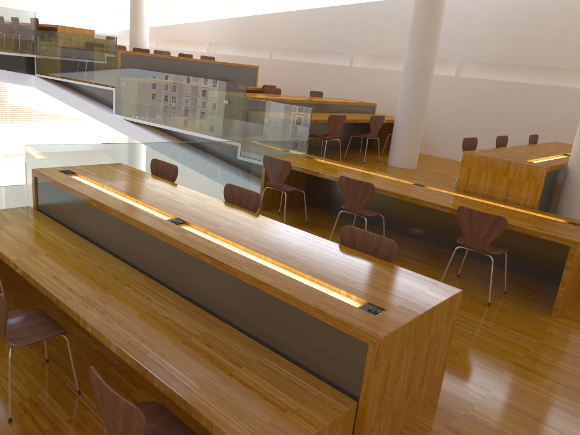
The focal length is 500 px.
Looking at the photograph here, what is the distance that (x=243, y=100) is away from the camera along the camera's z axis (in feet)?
21.6

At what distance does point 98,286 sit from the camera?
278 cm

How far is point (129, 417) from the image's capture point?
1.76 meters

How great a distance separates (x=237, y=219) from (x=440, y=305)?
4.65 feet

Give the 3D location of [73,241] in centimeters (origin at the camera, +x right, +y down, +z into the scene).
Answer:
(-146, 16, 338)

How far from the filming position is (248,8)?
1155 centimetres

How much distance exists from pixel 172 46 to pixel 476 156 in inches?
437

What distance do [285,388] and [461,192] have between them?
3372mm

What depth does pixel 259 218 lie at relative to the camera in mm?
3275

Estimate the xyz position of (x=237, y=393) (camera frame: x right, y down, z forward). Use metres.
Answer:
(-0.21, 0.70, 2.00)

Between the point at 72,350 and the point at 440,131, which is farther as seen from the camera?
the point at 440,131

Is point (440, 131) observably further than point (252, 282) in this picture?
Yes

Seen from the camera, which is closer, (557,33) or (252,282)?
(252,282)

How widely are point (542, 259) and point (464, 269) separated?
2.18ft

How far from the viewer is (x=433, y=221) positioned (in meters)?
5.08

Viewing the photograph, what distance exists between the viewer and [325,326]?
2116 mm

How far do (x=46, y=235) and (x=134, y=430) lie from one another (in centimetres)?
210

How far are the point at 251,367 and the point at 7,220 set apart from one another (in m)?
2.45

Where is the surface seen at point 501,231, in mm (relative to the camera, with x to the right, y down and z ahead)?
(1555, 102, 3693)

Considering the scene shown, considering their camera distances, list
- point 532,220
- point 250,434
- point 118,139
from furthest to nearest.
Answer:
1. point 118,139
2. point 532,220
3. point 250,434

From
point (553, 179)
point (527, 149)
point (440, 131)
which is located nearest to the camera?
point (553, 179)

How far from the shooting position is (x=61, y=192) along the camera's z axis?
11.9 feet

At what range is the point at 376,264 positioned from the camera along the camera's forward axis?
268cm
